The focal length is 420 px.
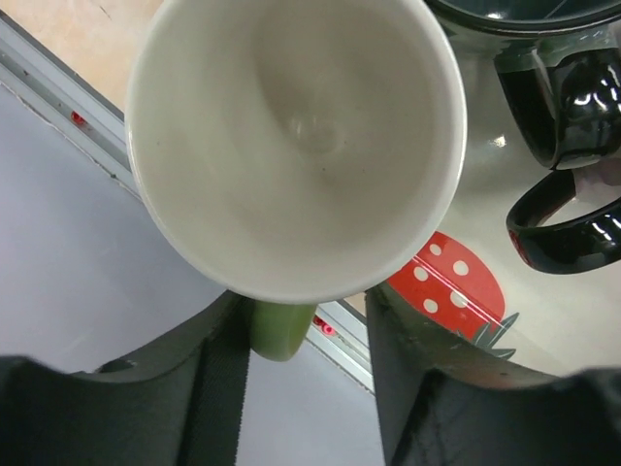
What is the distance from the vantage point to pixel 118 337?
19.5cm

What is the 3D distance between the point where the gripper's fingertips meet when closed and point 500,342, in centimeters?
10.9

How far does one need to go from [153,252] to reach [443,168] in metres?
0.206

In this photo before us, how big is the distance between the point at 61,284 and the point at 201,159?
0.420ft

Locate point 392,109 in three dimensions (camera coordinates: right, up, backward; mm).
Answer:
(22, 33, -112)

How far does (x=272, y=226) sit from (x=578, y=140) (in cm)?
8.5

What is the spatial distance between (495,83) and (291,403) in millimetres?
196

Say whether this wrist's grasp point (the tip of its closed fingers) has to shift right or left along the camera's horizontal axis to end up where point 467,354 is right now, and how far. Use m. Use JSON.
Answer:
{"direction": "right", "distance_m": 0.030}

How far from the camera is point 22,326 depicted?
17.2 centimetres

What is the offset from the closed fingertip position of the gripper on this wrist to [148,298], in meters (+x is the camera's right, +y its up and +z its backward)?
(-0.086, -0.016, -0.074)

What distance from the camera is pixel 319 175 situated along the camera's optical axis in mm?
134

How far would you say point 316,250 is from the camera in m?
0.114

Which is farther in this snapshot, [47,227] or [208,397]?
[47,227]

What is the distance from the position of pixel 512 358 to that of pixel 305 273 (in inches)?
5.68

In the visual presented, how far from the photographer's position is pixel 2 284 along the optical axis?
18.0 centimetres

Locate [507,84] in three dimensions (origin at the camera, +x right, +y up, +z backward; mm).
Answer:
(57, 43, -121)

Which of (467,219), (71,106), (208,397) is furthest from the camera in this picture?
(71,106)

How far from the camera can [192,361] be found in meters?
0.076

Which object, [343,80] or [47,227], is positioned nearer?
[343,80]

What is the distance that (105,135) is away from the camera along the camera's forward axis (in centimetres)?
26.9

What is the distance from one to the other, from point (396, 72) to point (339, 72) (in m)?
0.024

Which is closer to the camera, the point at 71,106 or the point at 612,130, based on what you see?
the point at 612,130

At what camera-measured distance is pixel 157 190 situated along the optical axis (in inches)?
3.99

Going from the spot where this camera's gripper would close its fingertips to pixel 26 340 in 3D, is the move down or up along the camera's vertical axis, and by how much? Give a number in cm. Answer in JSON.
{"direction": "down", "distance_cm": 2.4}

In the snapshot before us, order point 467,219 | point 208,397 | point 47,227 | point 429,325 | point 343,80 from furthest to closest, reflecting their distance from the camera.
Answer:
point 47,227
point 467,219
point 343,80
point 429,325
point 208,397

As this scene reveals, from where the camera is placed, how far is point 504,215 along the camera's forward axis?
187 mm

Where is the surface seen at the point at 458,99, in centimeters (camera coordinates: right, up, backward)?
(2.9, 2.7, -8.3)
